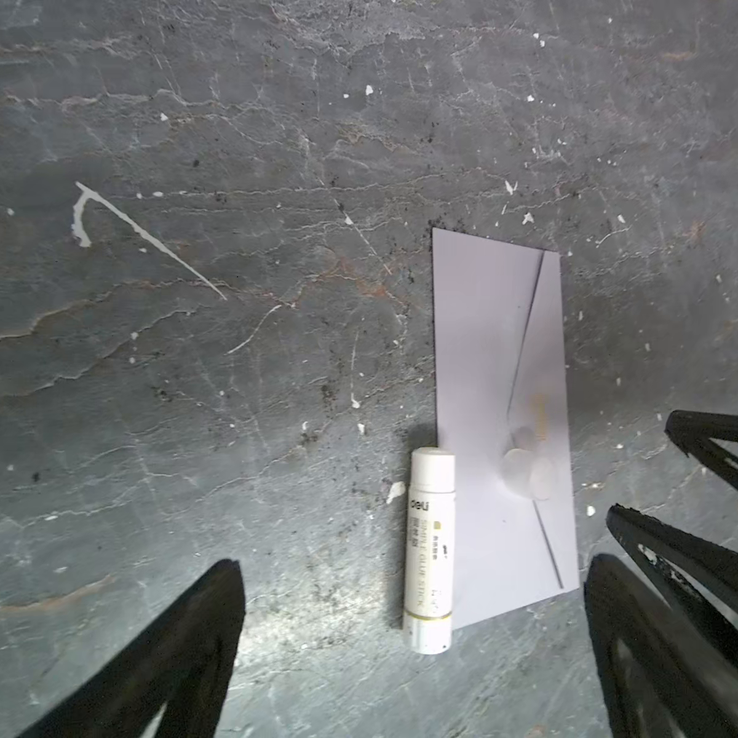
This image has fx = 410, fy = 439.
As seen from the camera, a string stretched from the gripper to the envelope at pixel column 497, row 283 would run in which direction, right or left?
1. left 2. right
2. right
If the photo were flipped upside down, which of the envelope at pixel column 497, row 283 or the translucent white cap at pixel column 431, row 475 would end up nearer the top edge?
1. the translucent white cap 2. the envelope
1. the translucent white cap
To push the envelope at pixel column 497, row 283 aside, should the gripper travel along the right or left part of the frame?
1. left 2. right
2. right
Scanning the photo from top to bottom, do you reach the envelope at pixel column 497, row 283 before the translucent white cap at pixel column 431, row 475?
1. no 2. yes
2. yes
